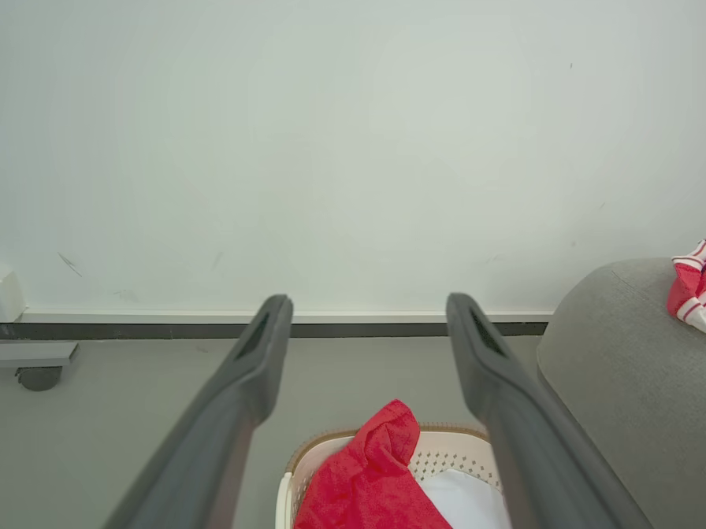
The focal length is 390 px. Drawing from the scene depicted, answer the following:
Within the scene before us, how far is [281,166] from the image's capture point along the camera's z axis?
68.8 centimetres

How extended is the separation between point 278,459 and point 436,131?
2.035 feet

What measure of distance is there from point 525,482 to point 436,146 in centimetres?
70.5

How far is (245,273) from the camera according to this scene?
30.78 inches

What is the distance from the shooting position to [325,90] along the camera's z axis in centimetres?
63.8

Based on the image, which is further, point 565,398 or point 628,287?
point 565,398

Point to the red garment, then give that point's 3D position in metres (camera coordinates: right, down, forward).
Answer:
(371, 486), at (0.024, 0.287, 0.483)

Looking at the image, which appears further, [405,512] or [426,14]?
[426,14]

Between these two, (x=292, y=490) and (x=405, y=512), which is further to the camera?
(x=405, y=512)

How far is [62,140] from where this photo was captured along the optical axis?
2.042 ft

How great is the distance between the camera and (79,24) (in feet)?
1.810

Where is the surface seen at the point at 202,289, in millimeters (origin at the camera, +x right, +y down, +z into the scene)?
(-306, 50, 787)

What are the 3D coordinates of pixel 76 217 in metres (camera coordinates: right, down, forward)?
(-0.493, -0.084, 0.685)

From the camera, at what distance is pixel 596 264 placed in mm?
886

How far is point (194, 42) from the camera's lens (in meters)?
0.582

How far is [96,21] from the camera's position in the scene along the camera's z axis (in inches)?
21.75

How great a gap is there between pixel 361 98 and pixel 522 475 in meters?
0.668

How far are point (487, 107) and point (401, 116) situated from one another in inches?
6.14
